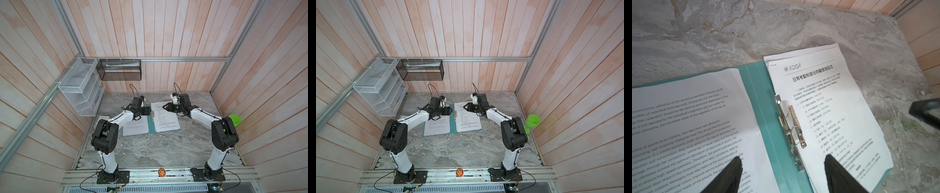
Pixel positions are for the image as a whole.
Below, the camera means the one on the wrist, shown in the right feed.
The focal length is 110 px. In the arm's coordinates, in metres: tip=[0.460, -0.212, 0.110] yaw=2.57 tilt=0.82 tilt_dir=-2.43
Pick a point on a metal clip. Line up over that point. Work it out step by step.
Metal clip: pixel (796, 122)
Going straight down, the gripper lands at: (765, 150)
Offset right in the image ~ 0.050 m
Offset up in the image ~ 0.042 m
Image right, in the arm's axes = (cos(yaw), sin(yaw)) = (cos(2.57), sin(2.57)) = (-0.841, 0.541)
Image up, in the arm's axes = (-sin(yaw), cos(yaw)) = (-0.541, -0.841)
Move = offset right * image right + offset up * image up = 0.050 * (-0.841, 0.541) + 0.042 * (-0.541, -0.841) = (-0.065, -0.008) m
Target = tip + move = (0.460, -0.212) + (-0.065, -0.008) = (0.395, -0.220) m
Length of the move = sqrt((-0.065)**2 + (-0.008)**2) = 0.065 m
Lined up before the move (within 0.02 m)? 0.065 >= 0.02, so no
